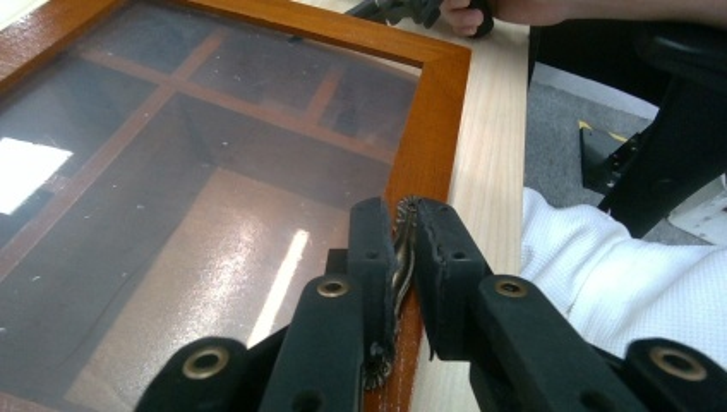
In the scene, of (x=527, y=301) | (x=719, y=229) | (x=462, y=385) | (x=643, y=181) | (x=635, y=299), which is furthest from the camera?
(x=719, y=229)

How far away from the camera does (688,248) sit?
0.291 meters

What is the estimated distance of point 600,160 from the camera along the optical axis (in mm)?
1304

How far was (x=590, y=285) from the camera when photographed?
0.871 ft

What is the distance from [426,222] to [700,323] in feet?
0.765

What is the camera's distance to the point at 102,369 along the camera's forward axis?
0.132m

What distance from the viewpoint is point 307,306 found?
0.068m

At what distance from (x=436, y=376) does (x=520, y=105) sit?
231 millimetres

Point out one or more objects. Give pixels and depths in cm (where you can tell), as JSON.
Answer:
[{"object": "glass", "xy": [172, 198]}, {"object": "small ornate metal clasp", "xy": [403, 251]}, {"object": "white sleeve", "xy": [618, 284], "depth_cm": 26.4}]

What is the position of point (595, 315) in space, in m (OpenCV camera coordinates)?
(0.161, 0.075, 0.257)

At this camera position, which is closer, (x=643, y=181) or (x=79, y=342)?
(x=79, y=342)

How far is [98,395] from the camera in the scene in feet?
0.407

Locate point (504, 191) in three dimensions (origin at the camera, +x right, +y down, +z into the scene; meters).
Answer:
(0.096, -0.010, 0.254)

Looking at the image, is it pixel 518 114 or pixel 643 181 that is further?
pixel 643 181

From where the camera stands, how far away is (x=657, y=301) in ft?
0.793

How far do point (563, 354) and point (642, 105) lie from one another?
73.49 inches

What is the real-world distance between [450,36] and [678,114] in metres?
0.216

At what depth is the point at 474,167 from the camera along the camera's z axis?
0.846 ft
